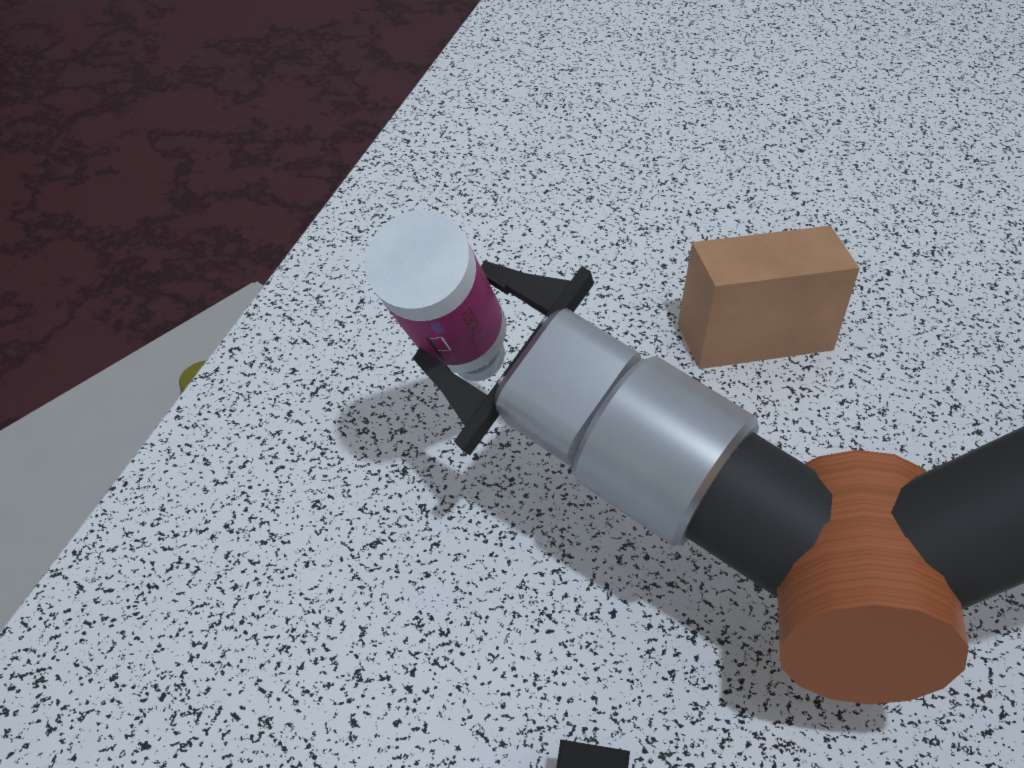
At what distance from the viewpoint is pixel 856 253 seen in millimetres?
741

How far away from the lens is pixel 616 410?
46.9 centimetres

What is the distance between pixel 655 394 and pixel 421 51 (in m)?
2.509

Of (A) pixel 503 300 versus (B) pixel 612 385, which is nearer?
(B) pixel 612 385

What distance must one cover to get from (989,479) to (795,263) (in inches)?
8.93

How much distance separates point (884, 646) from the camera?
1.410 feet

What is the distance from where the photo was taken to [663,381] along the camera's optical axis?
47.6cm

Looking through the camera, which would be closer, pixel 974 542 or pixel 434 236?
pixel 974 542

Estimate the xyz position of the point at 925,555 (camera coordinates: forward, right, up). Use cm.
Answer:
(43.1, 16.2, -6.7)

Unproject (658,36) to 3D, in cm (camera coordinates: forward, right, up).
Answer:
(94.7, 12.6, 29.9)

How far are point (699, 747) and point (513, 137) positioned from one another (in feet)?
1.622

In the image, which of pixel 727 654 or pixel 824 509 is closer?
pixel 824 509

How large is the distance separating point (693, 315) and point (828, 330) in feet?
0.269

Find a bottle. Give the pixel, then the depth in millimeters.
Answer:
[438,292], 467 millimeters

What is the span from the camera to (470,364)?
0.540 metres

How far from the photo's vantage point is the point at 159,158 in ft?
8.038

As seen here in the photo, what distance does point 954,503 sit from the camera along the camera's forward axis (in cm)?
43.2

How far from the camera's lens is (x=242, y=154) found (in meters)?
2.468
